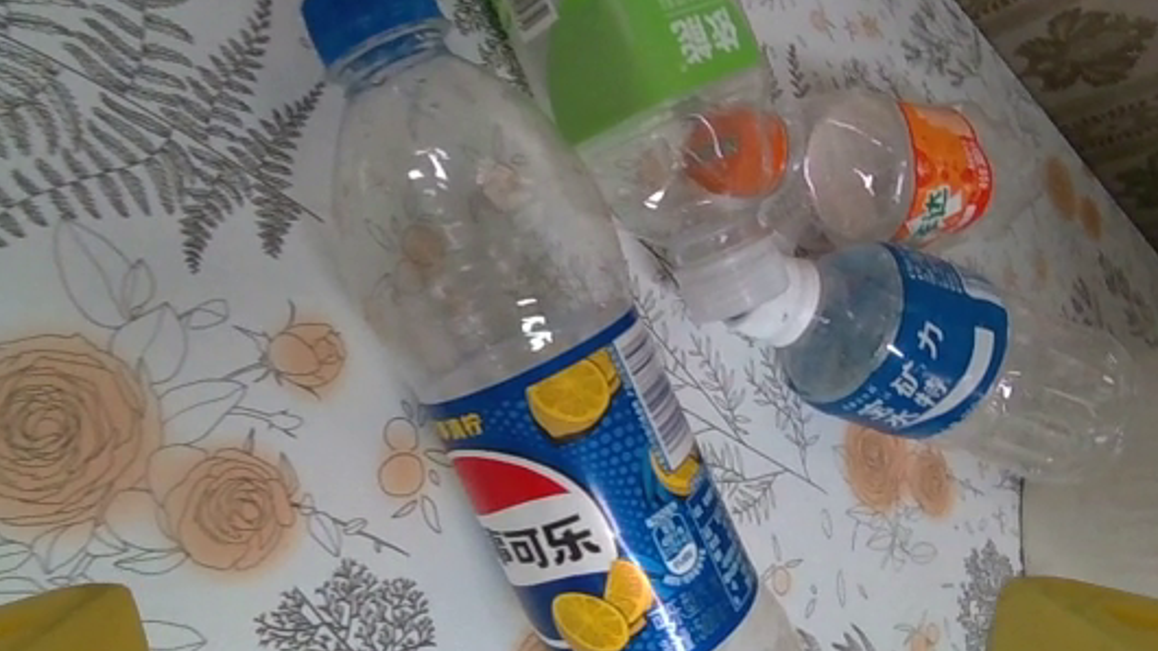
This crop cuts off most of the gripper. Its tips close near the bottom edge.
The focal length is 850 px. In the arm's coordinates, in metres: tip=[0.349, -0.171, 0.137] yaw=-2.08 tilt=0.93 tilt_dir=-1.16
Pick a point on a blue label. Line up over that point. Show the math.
Blue label: at (582, 472)
Spot straight below the gripper: (217, 571)
Offset right in the picture ≈ 0.058 m
Offset up in the picture ≈ 0.021 m
Picture right, in the arm's axes = (cos(yaw), sin(yaw)) = (cos(-2.08), sin(-2.08)) = (-0.487, -0.873)
Picture up, in the arm's axes = (-sin(yaw), cos(yaw)) = (0.873, -0.487)
Move = offset right × picture right + offset up × picture up = 0.058 × (-0.487, -0.873) + 0.021 × (0.873, -0.487) = (-0.010, -0.061) m
New position = tip + move = (0.349, -0.171) + (-0.010, -0.061) = (0.339, -0.232) m
Distance to move = √((-0.010)² + (-0.061)²) = 0.062 m
Lined up before the move (within 0.02 m)? 0.062 ≥ 0.02, so no
